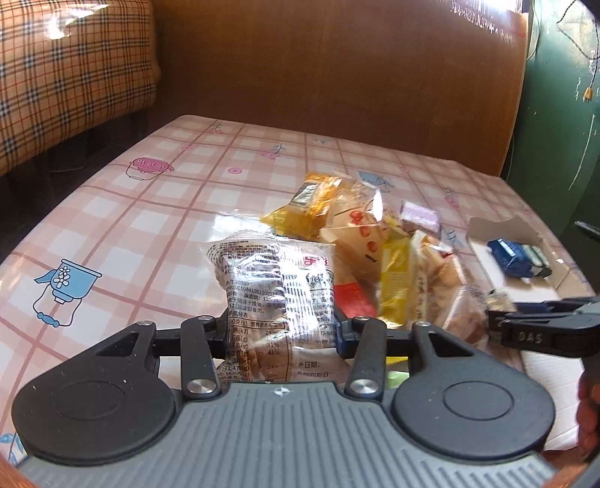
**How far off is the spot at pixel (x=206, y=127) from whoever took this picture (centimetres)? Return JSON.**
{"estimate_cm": 49.4}

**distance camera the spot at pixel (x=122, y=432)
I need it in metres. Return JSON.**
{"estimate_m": 0.039}

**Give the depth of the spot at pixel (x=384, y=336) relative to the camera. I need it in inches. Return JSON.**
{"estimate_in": 3.5}

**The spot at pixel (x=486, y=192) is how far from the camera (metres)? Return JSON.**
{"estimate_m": 0.446}

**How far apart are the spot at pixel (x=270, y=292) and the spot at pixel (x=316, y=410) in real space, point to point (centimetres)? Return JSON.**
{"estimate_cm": 5.8}

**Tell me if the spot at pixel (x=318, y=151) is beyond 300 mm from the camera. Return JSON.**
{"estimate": true}

